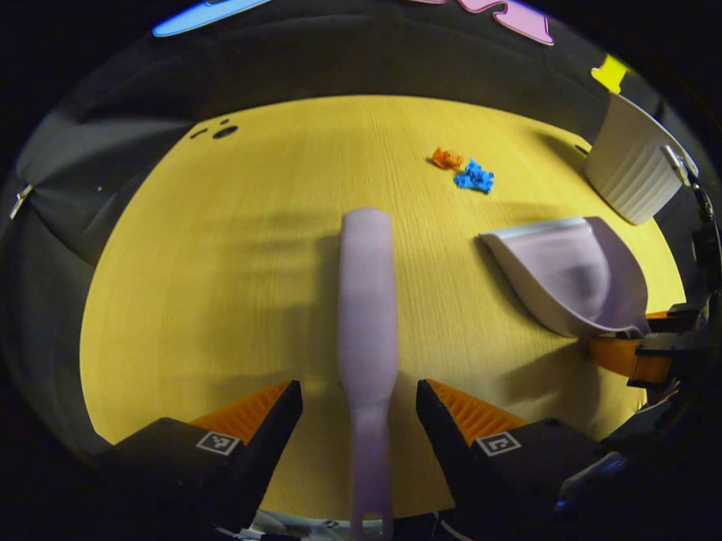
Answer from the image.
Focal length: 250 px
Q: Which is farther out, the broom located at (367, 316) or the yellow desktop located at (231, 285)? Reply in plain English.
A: Looking at the broom located at (367, 316) and the yellow desktop located at (231, 285), the one further back is the yellow desktop.
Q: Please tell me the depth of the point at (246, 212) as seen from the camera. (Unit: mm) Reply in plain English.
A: The estimated depth of the point at (246, 212) from the camera is 233 millimeters.
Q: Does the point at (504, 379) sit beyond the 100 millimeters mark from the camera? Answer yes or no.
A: Yes.
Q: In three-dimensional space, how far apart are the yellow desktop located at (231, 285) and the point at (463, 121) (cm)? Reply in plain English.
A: The 3D distance between the yellow desktop located at (231, 285) and the point at (463, 121) comes to 45.2 centimeters.
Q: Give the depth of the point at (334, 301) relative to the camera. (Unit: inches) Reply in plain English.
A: From the viewpoint of this photo, the point at (334, 301) is 7.4 inches away.
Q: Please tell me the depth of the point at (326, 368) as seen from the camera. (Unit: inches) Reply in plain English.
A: The distance from the camera to the point at (326, 368) is 6.4 inches.
